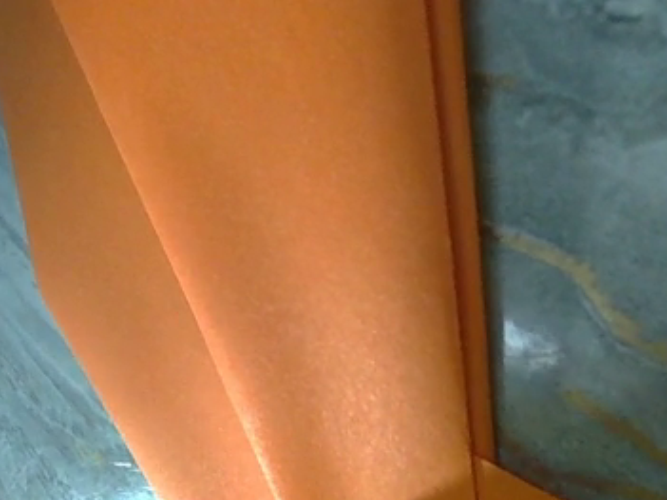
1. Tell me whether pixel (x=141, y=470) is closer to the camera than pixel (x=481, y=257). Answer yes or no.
no
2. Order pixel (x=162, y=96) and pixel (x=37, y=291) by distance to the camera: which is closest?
Closer: pixel (x=162, y=96)
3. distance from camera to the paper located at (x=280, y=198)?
Approximately 7.7 cm.
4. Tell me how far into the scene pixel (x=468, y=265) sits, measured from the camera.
The depth is 6.5 cm.
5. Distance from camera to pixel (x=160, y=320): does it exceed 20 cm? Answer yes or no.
no
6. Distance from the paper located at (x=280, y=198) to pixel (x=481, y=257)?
roughly 2.3 cm
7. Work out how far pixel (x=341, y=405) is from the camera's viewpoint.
7.9 cm, roughly.
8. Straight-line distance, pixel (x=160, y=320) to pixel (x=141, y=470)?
Somewhere around 3.7 cm.
